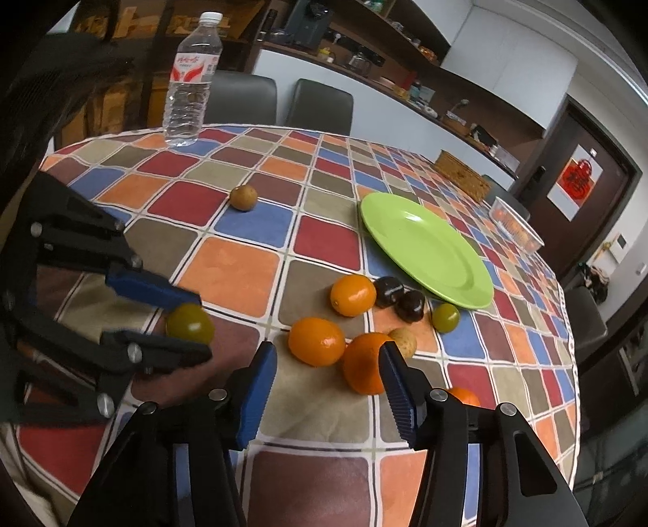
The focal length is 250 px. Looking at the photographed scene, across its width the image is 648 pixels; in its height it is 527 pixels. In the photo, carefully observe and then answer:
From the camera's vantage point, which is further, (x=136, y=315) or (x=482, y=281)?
(x=482, y=281)

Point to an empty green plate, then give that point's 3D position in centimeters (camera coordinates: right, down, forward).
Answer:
(425, 247), at (13.4, -4.4, 32.2)

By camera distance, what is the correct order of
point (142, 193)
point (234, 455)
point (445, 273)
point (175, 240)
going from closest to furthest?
1. point (234, 455)
2. point (175, 240)
3. point (142, 193)
4. point (445, 273)

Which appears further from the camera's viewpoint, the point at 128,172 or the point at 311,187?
the point at 311,187

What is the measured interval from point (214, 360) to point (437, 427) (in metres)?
0.122

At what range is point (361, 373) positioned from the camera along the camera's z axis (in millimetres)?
137

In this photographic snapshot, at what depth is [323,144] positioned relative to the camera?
0.519m

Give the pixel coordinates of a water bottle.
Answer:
(190,81)

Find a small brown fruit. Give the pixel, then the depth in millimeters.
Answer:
(244, 198), 222 millimeters

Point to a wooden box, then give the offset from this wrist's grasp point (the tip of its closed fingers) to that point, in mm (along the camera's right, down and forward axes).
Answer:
[462,174], offset (538, -456, 707)

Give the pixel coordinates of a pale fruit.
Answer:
(405,343)

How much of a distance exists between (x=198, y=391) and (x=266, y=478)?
60mm

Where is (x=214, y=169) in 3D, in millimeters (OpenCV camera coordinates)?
(-146, -142, 278)

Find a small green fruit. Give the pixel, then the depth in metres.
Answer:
(445,318), 0.213 metres

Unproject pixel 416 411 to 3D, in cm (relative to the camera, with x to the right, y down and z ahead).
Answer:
(2.9, 4.4, 7.1)

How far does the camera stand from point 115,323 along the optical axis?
0.114 metres

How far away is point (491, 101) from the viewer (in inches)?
53.12

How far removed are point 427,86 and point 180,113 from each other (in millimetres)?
2465

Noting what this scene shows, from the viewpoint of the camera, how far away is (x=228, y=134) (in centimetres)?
38.2

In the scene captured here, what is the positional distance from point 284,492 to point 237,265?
6.34 inches

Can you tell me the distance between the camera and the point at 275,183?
0.301 m

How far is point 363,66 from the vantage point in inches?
48.93

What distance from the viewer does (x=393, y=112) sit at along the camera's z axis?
1385 mm
